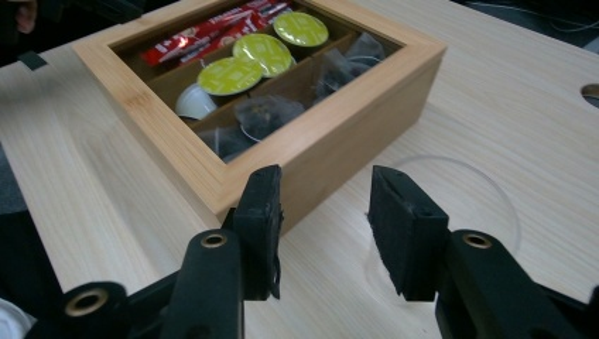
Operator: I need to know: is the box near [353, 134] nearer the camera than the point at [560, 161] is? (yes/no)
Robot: yes
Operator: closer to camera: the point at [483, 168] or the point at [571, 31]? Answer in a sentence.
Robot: When the point at [483, 168] and the point at [571, 31] are compared by distance to the camera, the closer is the point at [483, 168].
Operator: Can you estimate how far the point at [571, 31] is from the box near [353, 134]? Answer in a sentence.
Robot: The point at [571, 31] lies at a distance from the box near [353, 134] of about 2008 mm.
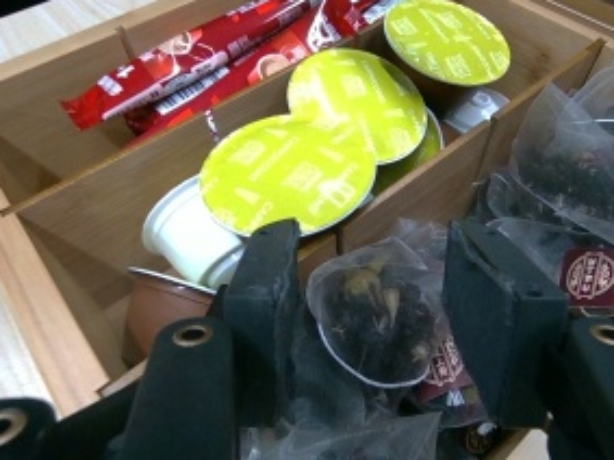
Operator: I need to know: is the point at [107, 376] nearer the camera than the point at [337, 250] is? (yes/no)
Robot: yes
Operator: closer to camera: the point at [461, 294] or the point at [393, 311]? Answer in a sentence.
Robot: When the point at [461, 294] and the point at [393, 311] are compared by distance to the camera, the closer is the point at [461, 294].
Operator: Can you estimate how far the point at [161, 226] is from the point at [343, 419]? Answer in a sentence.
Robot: The point at [161, 226] lies at a distance from the point at [343, 419] of about 90 mm.
